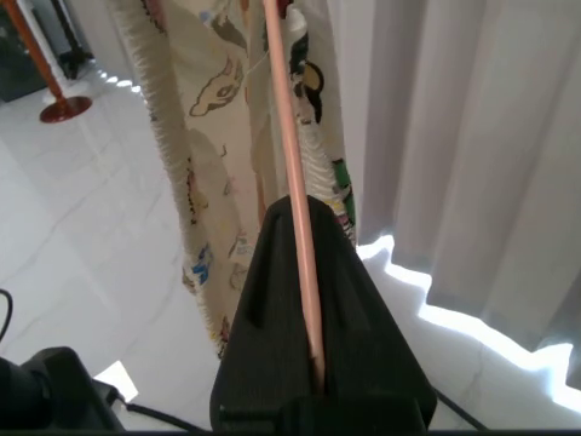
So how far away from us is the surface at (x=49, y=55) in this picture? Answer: The camera is 2.95 m from the surface at (x=49, y=55).
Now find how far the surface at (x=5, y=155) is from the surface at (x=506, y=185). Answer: Looks like 2.81 m.
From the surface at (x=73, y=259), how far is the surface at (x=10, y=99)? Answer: 2.18 m or so.
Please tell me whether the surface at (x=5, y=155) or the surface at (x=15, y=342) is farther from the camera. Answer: the surface at (x=5, y=155)
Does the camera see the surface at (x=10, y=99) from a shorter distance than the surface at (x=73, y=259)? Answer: No
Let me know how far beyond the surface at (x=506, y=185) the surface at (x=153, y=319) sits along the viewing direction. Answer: My estimate is 0.45 m.
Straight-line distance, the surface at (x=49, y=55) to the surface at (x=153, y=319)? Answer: Estimated: 2.69 m.
